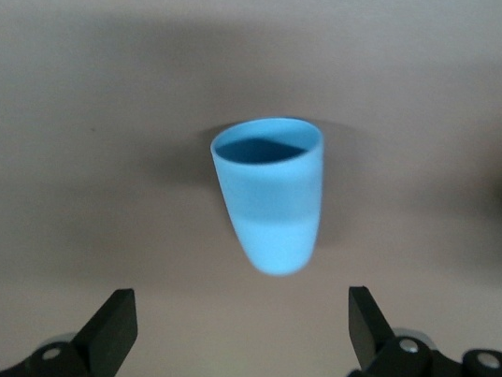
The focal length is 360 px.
Input: Say the move that gets the fingers lined up with the cup at (x=270, y=202). In metres, please.
Output: right by 0.014, up by 0.021
Input: I'd like the distance from the camera to the cup at (x=270, y=202). In metres, please. Just the number.
Output: 0.254
